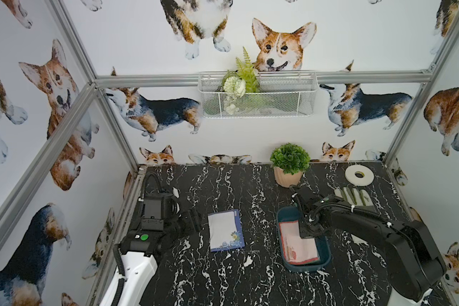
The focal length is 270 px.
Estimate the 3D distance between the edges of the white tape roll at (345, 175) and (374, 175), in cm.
12.8
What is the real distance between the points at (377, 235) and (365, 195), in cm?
61.0
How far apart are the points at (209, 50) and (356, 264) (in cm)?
88.2
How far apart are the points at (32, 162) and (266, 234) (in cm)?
73.3
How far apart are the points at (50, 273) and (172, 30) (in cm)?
78.8
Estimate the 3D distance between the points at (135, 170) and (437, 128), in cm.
125.5
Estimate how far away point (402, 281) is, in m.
0.497
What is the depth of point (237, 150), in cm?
122.7
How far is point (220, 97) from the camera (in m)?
0.866
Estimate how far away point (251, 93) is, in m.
0.855
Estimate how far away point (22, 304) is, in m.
0.634
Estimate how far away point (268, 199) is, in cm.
111.5
